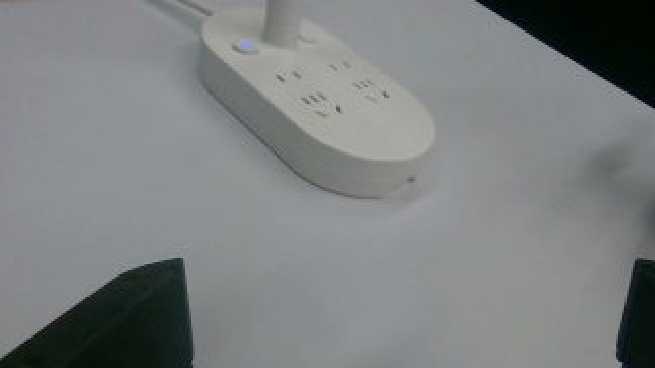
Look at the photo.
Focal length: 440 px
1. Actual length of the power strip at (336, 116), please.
Probably 16.9 centimeters.
